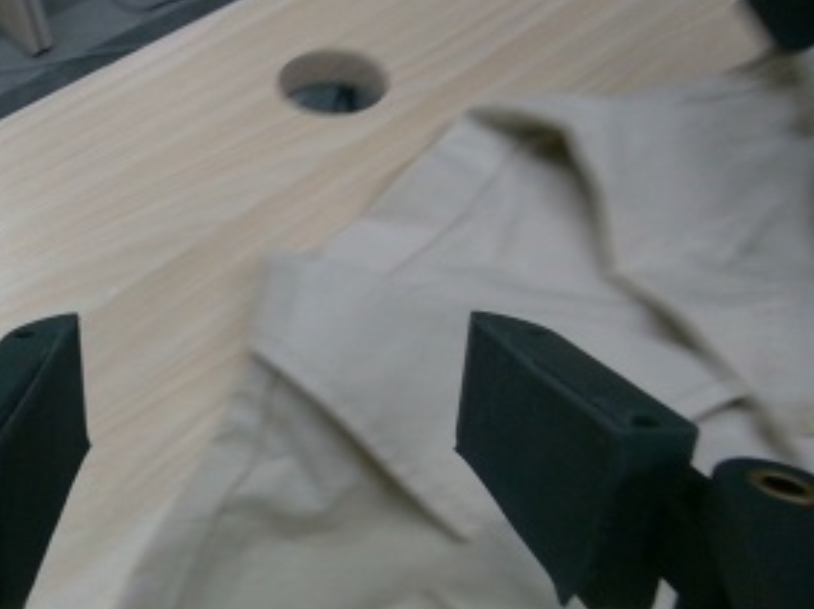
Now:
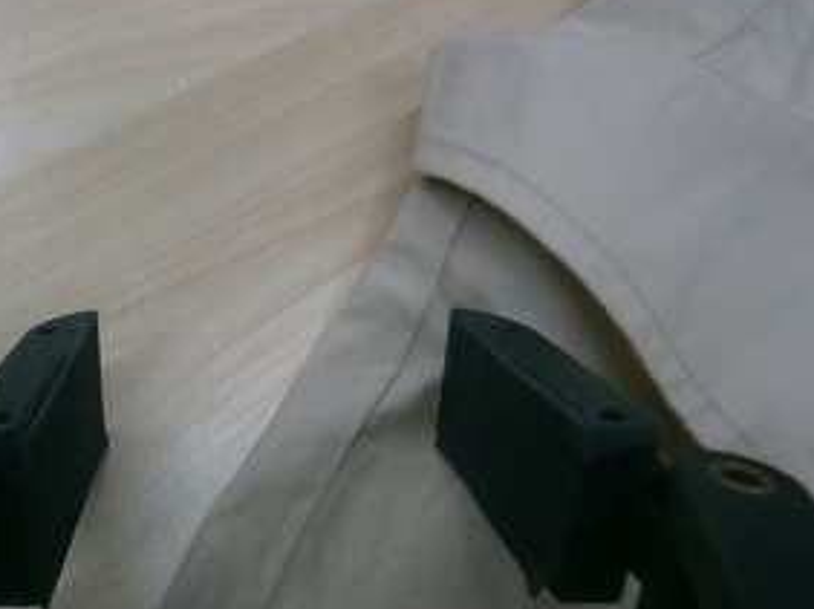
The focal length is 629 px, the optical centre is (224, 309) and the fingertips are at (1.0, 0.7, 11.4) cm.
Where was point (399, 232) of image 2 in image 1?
[243, 383]
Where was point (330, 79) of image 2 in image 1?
[208, 277]
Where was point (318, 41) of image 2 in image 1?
[200, 250]
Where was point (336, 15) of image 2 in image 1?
[211, 230]
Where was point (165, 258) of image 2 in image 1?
[103, 414]
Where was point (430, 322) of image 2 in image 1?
[265, 438]
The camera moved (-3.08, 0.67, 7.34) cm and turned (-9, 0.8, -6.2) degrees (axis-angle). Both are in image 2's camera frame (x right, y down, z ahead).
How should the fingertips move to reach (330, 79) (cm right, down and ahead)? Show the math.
Match in image 1: (208, 277)
Lens distortion: small
Corrected for the turn = (208, 277) rotated by (9, -0.8, 6.2) degrees = (208, 174)
Disparity in x = 208 - 330 = -122 px
Pixels from centre = 208 - 224 = -16 px
Depth = (focal length * move right - pixels from centre * move ahead) / disparity = (629 * (-3.08) - (-16) * 7.34) / (-122) = (-1937.32 - (-117.44)) / (-122) = -1819.88 / (-122) = 14.9 cm
Right of the camera = (x - centre x) * depth / focal length = (330 - 224) * 14.9 / 629 = 2.5 cm
Down from the camera = (y - centre y) * depth / focal length = (79 - 309) * 14.9 / 629 = -5.4 cm
From the fingertips = (right, down, depth) - fingertips = (2.5, -5.4, 14.9) - (1.0, 0.7, 11.4) = (1.5, -6.1, 3.5) cm
Would the fingertips close on that exact spot? no
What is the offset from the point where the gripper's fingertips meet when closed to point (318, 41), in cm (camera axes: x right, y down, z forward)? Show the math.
Match in image 1: (200, 250)
Lens distortion: small
Corrected for the turn = (200, 250) rotated by (9, -0.8, 6.2) degrees = (203, 145)
Disparity in x = 203 - 318 = -115 px
Pixels from centre = 203 - 224 = -21 px
Depth = (focal length * move right - pixels from centre * move ahead) / disparity = (629 * (-3.08) - (-21) * 7.34) / (-115) = (-1937.32 - (-154.14)) / (-115) = -1783.18 / (-115) = 15.5 cm
Right of the camera = (x - centre x) * depth / focal length = (318 - 224) * 15.5 / 629 = 2.3 cm
Down from the camera = (y - centre y) * depth / focal length = (41 - 309) * 15.5 / 629 = -6.6 cm
From the fingertips = (right, down, depth) - fingertips = (2.3, -6.6, 15.5) - (1.0, 0.7, 11.4) = (1.3, -7.3, 4.1) cm
Would the fingertips close on that exact spot? no
